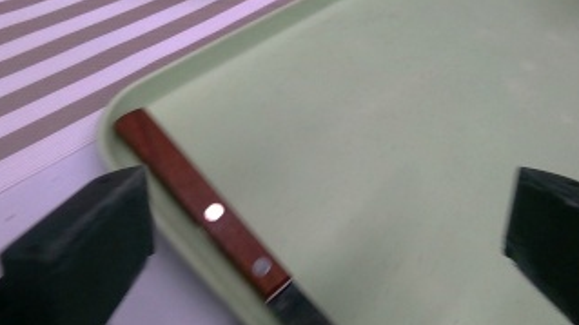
1. please estimate depth for the reddish wooden handle
(in centimeters) Roughly is fine.
It's about 16 cm away.
2. In this image, is the reddish wooden handle narrower than 3 cm? Write 1 for yes and 0 for no.
1
3. Estimate depth: the striped placemat. (in centimeters) Roughly is fine.
Maybe 22 cm.
